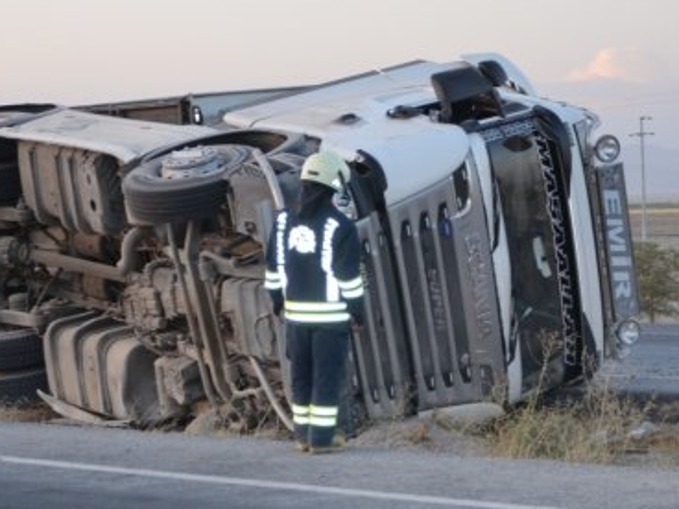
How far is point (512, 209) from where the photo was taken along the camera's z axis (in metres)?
11.5

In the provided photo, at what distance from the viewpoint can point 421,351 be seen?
428 inches

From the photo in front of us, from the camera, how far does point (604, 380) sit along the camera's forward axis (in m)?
12.0

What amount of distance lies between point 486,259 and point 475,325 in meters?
0.43

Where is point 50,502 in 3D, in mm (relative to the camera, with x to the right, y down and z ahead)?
(-1406, 1208, 8416)

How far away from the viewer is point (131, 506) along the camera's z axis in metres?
8.23

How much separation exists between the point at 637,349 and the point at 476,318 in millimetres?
8352

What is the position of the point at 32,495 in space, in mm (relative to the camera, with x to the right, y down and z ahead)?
(-1538, 1205, 8651)

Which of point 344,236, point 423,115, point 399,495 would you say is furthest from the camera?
point 423,115

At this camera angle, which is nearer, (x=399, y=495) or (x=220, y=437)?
(x=399, y=495)

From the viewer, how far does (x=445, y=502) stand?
796 cm

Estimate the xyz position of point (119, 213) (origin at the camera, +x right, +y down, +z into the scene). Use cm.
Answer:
(-154, -29, 1214)

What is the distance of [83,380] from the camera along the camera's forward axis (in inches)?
503

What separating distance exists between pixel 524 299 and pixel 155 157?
2606 millimetres

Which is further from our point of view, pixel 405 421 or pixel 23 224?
pixel 23 224

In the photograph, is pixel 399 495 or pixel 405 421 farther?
pixel 405 421

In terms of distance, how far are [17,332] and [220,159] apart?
3.23 meters

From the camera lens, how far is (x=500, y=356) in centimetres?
1111

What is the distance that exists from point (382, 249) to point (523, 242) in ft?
4.17

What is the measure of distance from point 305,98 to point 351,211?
2449 millimetres

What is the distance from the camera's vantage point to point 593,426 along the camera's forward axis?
34.5 ft

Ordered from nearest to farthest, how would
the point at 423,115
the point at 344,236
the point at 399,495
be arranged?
the point at 399,495 → the point at 344,236 → the point at 423,115

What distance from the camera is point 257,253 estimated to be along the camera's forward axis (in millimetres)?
11074
